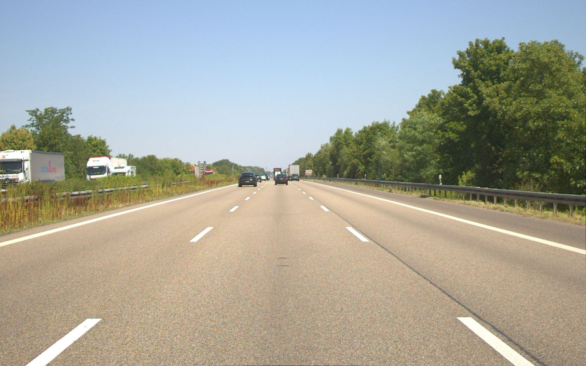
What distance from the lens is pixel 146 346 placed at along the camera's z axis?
29.8 feet

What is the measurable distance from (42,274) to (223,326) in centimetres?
590

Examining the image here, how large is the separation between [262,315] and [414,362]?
2.97 m

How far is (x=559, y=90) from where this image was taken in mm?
51090

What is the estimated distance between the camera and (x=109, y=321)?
418 inches

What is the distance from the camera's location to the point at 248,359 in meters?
8.48

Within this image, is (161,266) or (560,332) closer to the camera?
(560,332)

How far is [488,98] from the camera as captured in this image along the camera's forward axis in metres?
58.8

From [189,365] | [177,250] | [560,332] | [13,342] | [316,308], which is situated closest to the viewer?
[189,365]

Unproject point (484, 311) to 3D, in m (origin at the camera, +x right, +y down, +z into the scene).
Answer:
(2.12, 1.43, 11.44)

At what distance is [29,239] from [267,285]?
36.4 feet

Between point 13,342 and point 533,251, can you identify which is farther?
point 533,251

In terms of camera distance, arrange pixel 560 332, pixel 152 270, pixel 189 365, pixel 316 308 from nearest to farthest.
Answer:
pixel 189 365
pixel 560 332
pixel 316 308
pixel 152 270

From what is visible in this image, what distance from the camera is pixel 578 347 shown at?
9.11 metres

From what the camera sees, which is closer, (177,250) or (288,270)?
(288,270)

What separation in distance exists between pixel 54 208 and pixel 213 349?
81.6ft

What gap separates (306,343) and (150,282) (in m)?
5.43

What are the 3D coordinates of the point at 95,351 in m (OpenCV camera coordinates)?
(-1.66, 1.45, 8.88)

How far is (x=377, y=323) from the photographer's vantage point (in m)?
10.5

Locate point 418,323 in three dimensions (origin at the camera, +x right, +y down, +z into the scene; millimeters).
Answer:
(1277, 1442, 10494)

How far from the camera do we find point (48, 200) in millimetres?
31015

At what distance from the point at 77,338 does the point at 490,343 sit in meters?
3.71

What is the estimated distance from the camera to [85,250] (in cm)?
1988
